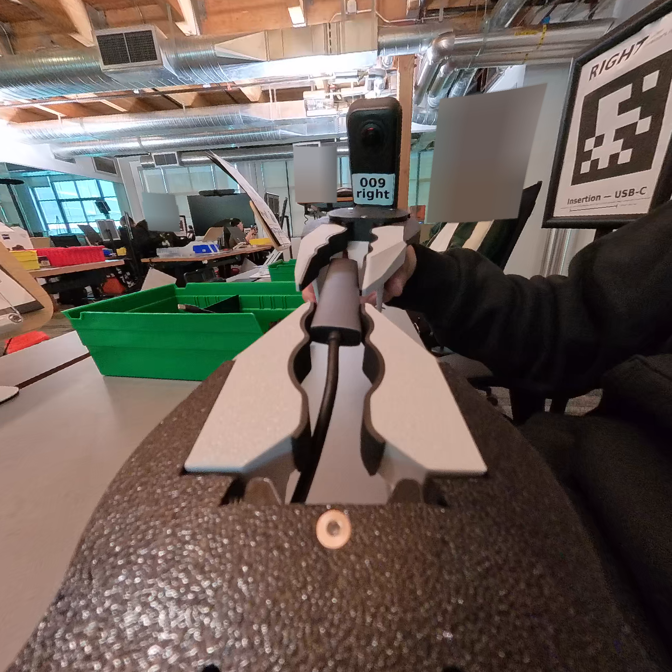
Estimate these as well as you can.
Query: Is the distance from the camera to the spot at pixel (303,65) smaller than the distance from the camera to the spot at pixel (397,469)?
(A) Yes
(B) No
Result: (B) No
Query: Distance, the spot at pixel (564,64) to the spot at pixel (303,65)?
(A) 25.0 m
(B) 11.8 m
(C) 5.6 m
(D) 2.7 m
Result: (D) 2.7 m
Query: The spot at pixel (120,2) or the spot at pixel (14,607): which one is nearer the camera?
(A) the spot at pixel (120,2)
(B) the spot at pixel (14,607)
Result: (B) the spot at pixel (14,607)
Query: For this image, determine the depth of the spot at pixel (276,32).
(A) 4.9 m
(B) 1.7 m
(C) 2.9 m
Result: (C) 2.9 m
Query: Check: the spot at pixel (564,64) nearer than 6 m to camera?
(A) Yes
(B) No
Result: (A) Yes
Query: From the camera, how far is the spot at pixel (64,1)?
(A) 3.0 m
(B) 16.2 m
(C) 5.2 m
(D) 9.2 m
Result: (A) 3.0 m
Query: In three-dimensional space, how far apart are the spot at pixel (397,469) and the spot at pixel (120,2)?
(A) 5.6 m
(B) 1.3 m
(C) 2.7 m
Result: (A) 5.6 m
